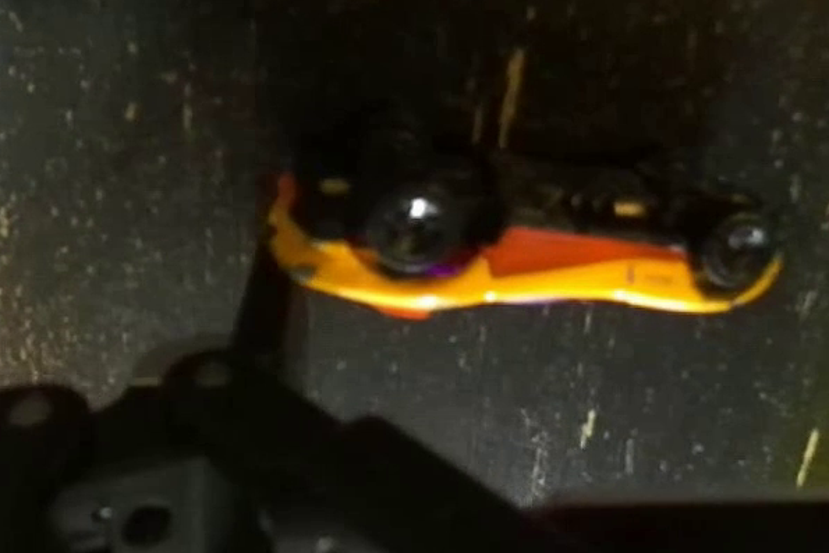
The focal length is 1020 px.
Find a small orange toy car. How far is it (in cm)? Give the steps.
Pixel: (422, 229)
Endpoints: (275, 200), (768, 286)
Size in pixels = √((768 − 275)² + (286 − 200)²) = 500 px
True size ≈ 7.0 cm
Distance from the camera = focal length × true size ÷ size in pixels = 1020 × 7.0 ÷ 500 = 14.3 cm
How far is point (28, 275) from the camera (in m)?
0.156
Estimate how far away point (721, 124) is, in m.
0.165
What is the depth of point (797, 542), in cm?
9.1
